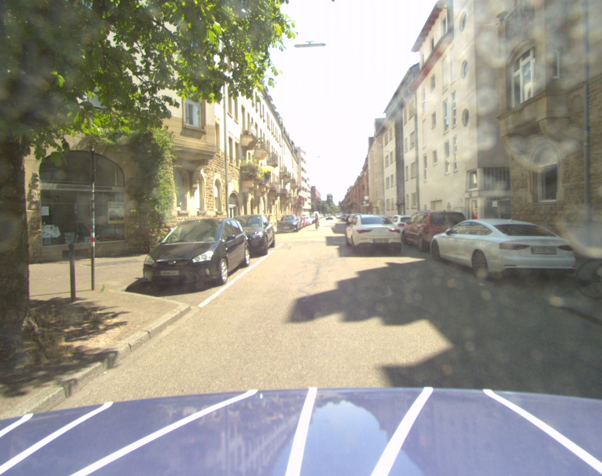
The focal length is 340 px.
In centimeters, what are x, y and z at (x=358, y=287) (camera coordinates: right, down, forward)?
(132, 113, 781)

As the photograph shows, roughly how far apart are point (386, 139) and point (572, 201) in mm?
35325

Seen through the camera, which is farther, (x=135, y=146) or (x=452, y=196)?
(x=452, y=196)

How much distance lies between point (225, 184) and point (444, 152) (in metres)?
15.1

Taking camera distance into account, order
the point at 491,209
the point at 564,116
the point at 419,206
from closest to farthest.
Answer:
the point at 564,116
the point at 491,209
the point at 419,206

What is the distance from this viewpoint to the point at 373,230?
12.1 metres

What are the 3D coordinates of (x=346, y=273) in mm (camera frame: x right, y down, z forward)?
(1289, 979, 9544)

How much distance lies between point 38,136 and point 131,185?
9.93m

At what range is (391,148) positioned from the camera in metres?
40.4

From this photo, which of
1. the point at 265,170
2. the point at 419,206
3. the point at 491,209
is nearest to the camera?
the point at 491,209

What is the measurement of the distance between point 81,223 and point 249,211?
622 inches

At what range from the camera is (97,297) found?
23.5 ft

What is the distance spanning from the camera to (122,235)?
14.1 metres

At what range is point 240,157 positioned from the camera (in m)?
27.5

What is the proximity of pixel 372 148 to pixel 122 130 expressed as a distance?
2024 inches

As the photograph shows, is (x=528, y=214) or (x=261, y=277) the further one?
(x=528, y=214)

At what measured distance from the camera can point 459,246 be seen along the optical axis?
29.1ft

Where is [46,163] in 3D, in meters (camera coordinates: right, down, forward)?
(-3.67, -1.09, 5.01)

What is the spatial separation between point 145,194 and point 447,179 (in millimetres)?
18186

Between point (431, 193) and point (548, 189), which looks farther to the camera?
point (431, 193)

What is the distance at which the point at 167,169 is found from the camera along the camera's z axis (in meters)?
14.8

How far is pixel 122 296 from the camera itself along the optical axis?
24.8ft

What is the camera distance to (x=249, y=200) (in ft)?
99.6
